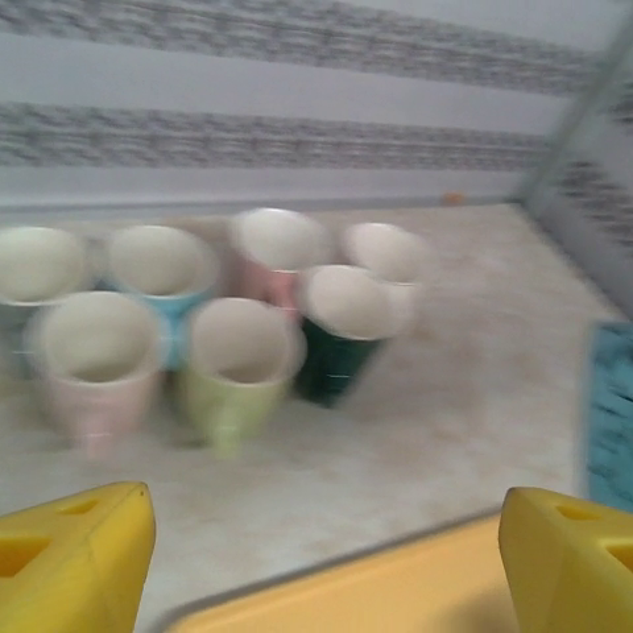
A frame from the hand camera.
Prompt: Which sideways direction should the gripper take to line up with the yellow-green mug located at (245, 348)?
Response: left

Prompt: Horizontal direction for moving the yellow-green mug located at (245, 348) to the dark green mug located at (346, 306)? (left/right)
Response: right

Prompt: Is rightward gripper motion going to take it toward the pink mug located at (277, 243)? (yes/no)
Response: No

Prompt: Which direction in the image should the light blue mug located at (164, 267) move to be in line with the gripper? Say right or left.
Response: right

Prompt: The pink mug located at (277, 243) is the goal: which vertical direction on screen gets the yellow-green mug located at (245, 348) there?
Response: up

